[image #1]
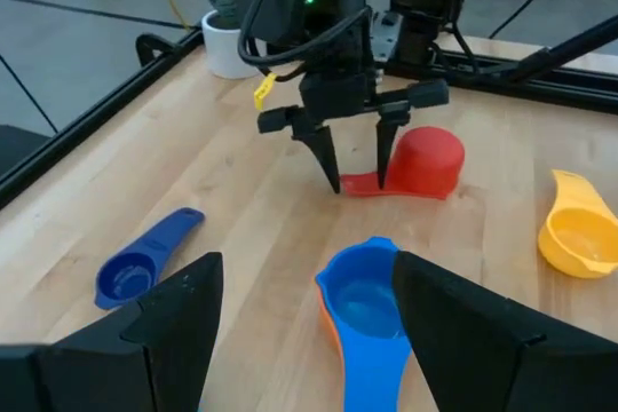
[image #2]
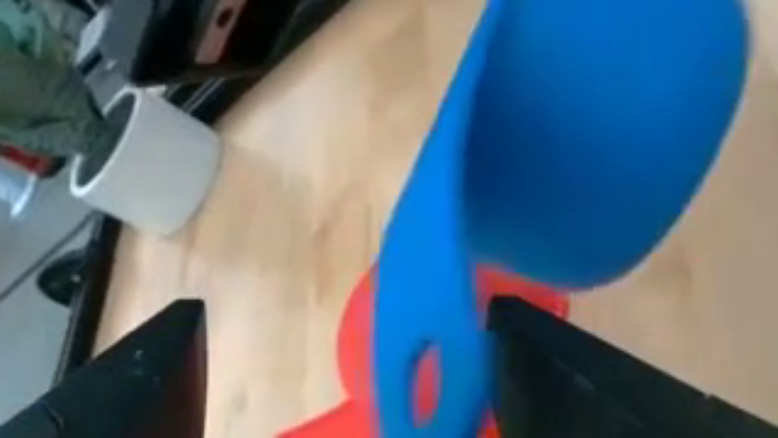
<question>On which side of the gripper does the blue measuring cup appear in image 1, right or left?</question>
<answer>Left</answer>
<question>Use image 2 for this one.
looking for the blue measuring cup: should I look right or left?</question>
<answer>Right</answer>
